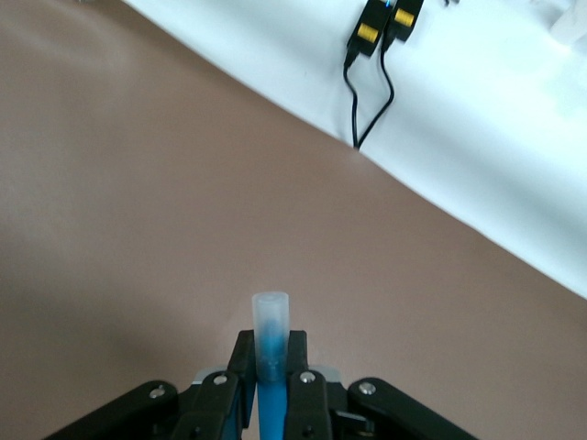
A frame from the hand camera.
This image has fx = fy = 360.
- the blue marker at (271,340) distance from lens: 140 millimeters.
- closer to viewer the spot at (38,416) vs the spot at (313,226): The spot at (38,416).
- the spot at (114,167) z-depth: 423 millimeters.
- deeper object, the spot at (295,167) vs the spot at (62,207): The spot at (295,167).
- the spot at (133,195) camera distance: 418 millimeters.
